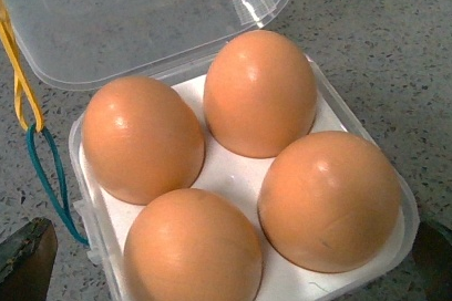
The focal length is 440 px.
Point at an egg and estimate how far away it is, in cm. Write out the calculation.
Position in the image: (329, 194)
Opposite edges: (298, 265), (361, 138)
Size in the image = √((361 - 298)² + (265 - 138)²) = 142 px
Actual size ≈ 4.2 cm
Distance from the camera = focal length × actual size / size in the image = 440 × 4.2 / 142 = 13.0 cm
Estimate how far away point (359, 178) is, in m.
0.123
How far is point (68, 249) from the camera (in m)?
0.179
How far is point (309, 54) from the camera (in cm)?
22.8
